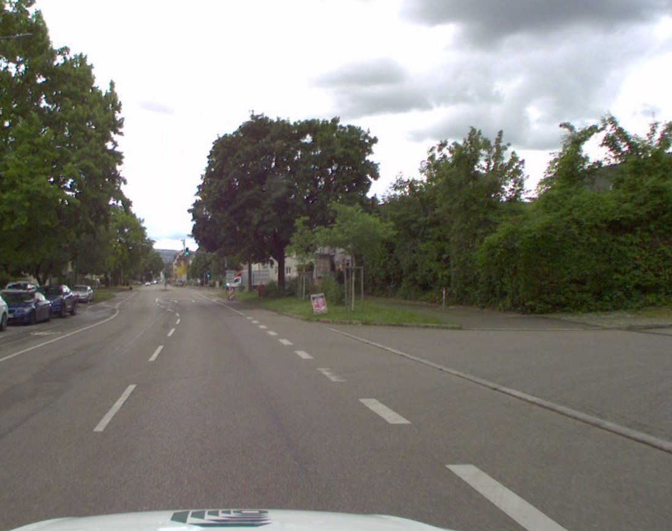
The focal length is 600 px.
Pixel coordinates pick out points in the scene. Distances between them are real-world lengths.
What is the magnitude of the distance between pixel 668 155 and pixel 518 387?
15714mm

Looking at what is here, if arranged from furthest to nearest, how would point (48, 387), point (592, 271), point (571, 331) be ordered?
point (592, 271) > point (571, 331) > point (48, 387)

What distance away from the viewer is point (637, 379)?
31.8ft

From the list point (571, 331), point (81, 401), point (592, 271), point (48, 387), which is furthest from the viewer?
point (592, 271)

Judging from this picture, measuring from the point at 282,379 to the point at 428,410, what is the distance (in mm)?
3008

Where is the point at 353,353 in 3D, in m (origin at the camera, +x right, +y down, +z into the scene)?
(0.25, 1.89, 13.18)

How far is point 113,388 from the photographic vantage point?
8612 millimetres

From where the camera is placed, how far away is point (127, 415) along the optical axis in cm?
669

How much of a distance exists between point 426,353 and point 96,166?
25.9m

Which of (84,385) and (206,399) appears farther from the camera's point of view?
(84,385)

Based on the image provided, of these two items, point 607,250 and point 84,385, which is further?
point 607,250

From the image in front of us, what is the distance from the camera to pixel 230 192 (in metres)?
42.6

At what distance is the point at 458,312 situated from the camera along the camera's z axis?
23984 millimetres

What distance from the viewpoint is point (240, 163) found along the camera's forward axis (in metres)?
41.8

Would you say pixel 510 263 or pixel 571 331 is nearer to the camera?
pixel 571 331

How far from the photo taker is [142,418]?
659cm

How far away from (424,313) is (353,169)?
21180 millimetres

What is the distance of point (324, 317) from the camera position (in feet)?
78.8

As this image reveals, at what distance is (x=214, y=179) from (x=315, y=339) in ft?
98.8

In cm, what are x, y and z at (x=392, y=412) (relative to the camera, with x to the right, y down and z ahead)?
(59, 172, 731)

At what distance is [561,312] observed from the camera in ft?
71.8

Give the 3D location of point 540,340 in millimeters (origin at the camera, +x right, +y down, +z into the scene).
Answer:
(4687, 1793, 15588)

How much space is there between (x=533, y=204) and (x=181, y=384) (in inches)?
662
